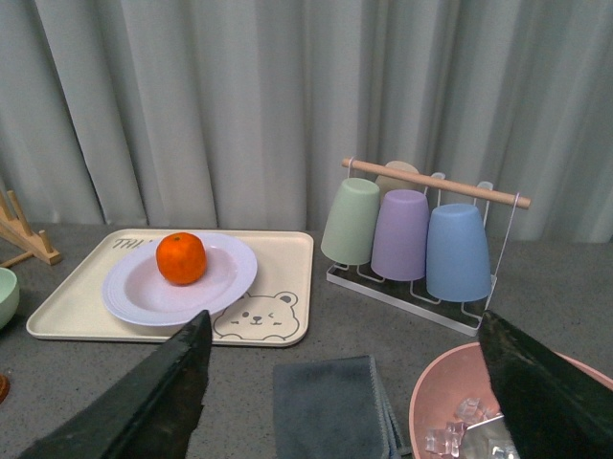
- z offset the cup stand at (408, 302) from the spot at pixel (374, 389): 12.8 cm
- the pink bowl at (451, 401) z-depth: 36.3 cm
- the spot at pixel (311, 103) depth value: 65.2 cm
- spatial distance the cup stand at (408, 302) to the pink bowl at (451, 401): 18.4 cm
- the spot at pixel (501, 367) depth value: 8.8 cm
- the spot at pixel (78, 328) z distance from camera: 51.5 cm
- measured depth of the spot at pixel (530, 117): 64.4 cm
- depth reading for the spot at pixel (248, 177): 68.9 cm
